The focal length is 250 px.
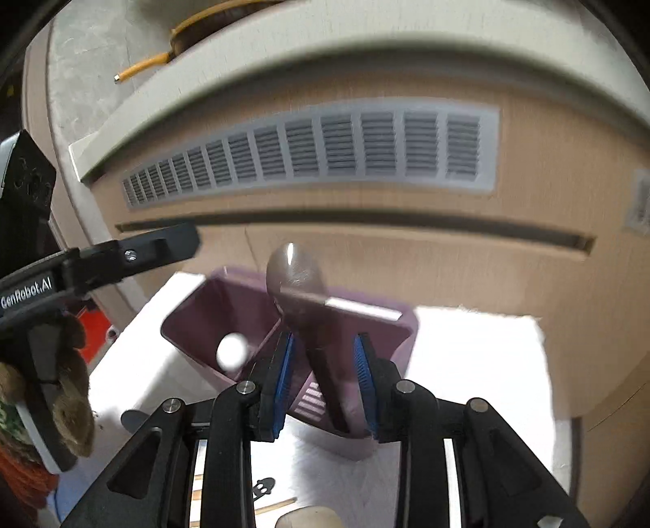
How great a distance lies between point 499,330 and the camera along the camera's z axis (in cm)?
23.4

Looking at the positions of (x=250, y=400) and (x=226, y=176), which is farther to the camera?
(x=226, y=176)

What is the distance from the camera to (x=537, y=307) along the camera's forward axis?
23.2cm

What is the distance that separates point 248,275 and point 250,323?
52 mm

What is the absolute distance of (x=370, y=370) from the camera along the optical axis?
0.090 metres

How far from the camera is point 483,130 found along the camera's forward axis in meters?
0.156

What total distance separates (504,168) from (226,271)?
0.278 m

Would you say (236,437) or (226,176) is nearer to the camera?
(236,437)

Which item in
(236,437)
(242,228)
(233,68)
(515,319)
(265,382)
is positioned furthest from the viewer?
(242,228)

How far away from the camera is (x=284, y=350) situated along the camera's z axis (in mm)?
101

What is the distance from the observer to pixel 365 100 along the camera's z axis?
17.7 centimetres

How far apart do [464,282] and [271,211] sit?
0.798ft

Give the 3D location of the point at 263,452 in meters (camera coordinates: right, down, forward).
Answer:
(-0.054, 0.160, 0.179)

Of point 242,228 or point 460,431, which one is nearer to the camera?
point 460,431

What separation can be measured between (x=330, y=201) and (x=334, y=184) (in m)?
0.020

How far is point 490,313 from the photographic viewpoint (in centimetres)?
25.7

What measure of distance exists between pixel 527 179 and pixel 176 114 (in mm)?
405

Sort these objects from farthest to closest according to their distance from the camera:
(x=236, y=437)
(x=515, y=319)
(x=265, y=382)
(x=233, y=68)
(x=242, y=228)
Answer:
1. (x=242, y=228)
2. (x=515, y=319)
3. (x=233, y=68)
4. (x=265, y=382)
5. (x=236, y=437)

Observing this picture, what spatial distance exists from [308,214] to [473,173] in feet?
0.598

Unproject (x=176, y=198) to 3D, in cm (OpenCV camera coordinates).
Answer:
(-22.5, -11.9, 32.4)

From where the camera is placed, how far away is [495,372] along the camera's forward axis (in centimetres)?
19.7

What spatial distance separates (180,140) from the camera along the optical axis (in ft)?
0.842

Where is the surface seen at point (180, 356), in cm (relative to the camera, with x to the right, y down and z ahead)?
(-18.7, 10.6, 27.7)
